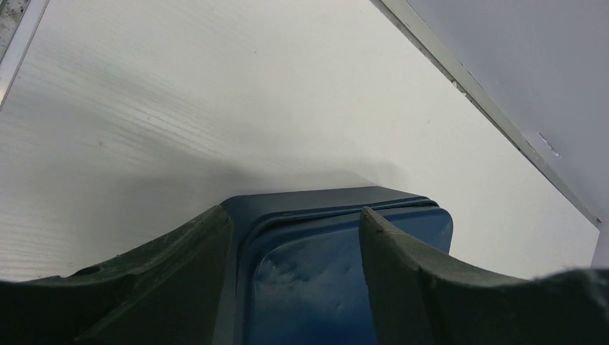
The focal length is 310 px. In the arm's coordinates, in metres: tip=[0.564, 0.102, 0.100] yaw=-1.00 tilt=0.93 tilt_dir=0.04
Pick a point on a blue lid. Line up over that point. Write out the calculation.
Blue lid: at (301, 283)
Going straight down, the gripper lands at: (228, 188)
Offset right in the picture ≈ 0.016 m
Offset up in the picture ≈ -0.046 m
Picture right, in the arm's axes = (cos(yaw), sin(yaw)) = (cos(-1.00), sin(-1.00)) = (0.540, -0.841)
Picture up, in the arm's axes = (-sin(yaw), cos(yaw)) = (0.841, 0.540)
Move = offset right × picture right + offset up × picture up = 0.016 × (0.540, -0.841) + (-0.046) × (0.841, 0.540) = (-0.030, -0.038) m
New position = tip + move = (0.564, 0.102) + (-0.030, -0.038) = (0.534, 0.064) m
Distance to move = √((-0.030)² + (-0.038)²) = 0.048 m
Lined up to begin with (within 0.02 m)? 0.048 ≥ 0.02, so no
